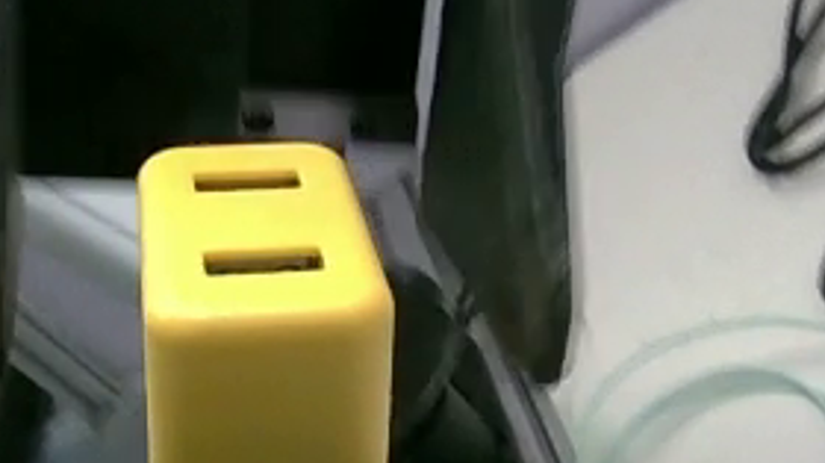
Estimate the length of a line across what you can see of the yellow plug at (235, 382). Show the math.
Real size ≈ 2.5 cm
Edges: (148, 386), (389, 377)
Apparent size = √((389 − 148)² + (386 − 377)²) = 241 px
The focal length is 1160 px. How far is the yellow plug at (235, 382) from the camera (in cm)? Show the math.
Distance from the camera = focal length × real size / apparent size = 1160 × 2.5 / 241 = 12.0 cm
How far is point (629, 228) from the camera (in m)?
0.650
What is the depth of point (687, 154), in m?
0.656
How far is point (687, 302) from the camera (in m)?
0.589
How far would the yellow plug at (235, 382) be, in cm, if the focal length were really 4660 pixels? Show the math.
Distance from the camera = focal length × real size / apparent size = 4660 × 2.5 / 241 = 48.3 cm
